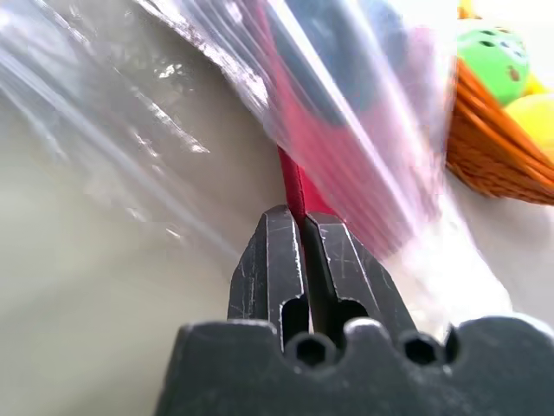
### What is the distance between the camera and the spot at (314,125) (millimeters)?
121 mm

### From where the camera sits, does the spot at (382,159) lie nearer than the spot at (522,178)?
Yes

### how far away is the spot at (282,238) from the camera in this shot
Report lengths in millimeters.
76 mm

